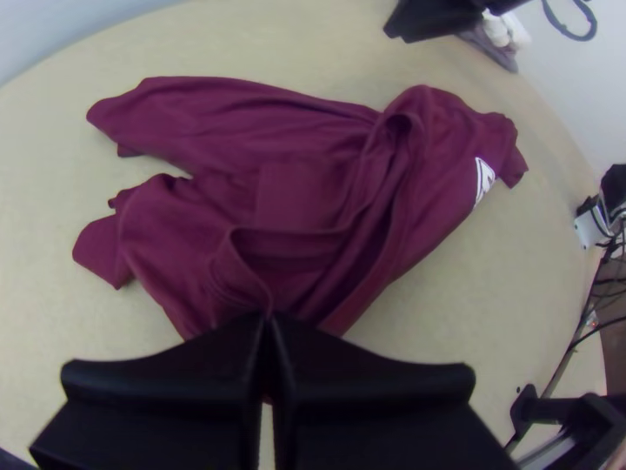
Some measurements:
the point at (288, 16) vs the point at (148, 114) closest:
The point at (148, 114).
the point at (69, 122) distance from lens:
0.24 metres.
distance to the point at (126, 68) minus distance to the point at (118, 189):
0.06 metres.
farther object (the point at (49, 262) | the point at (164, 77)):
The point at (164, 77).
